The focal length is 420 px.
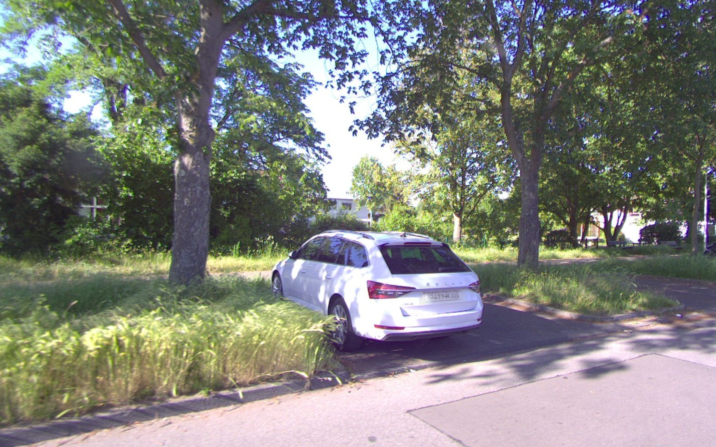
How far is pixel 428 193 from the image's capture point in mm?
22545

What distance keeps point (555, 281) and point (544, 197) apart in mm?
20344

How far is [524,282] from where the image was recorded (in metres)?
9.53

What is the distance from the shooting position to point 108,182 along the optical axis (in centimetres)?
1359

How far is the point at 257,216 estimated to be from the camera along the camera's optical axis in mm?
16251

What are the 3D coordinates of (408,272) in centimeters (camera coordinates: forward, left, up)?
(487, -59, -55)

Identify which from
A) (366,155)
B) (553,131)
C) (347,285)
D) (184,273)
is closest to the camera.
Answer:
(347,285)

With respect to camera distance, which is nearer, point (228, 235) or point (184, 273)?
point (184, 273)

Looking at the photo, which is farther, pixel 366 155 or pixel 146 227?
pixel 366 155

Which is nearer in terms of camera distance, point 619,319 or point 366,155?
point 619,319

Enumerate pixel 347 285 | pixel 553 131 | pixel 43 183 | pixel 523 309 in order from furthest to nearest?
pixel 43 183 > pixel 553 131 > pixel 523 309 > pixel 347 285

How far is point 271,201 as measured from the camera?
16645mm

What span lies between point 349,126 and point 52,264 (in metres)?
8.98

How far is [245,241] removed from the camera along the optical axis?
16.0 m

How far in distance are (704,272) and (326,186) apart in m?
44.4

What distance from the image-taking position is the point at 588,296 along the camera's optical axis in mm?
8323

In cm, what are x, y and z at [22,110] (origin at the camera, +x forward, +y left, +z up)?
(1338, 1039, 337)

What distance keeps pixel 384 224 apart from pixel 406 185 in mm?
2319

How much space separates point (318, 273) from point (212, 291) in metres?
1.95

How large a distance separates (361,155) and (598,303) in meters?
63.6

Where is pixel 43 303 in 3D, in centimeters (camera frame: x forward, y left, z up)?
(550, 402, -99)

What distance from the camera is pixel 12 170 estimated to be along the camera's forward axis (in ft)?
40.5

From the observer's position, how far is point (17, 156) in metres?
12.3
